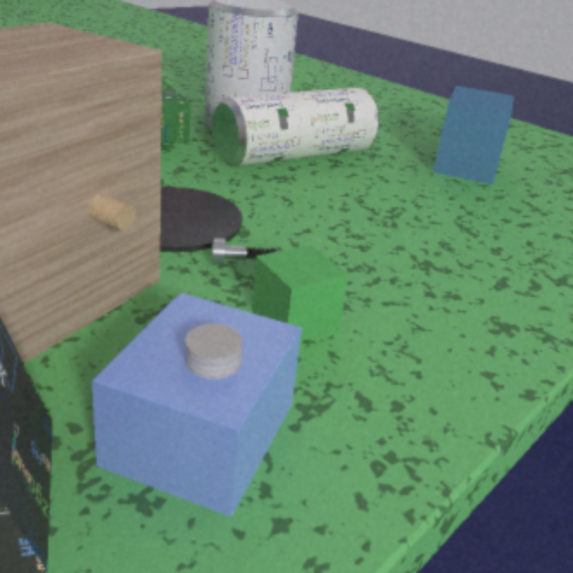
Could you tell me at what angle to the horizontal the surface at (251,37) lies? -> 90°
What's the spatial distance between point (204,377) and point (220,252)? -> 147 mm
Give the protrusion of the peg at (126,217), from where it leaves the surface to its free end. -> 17 mm
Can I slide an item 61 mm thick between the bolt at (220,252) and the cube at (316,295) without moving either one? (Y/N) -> N
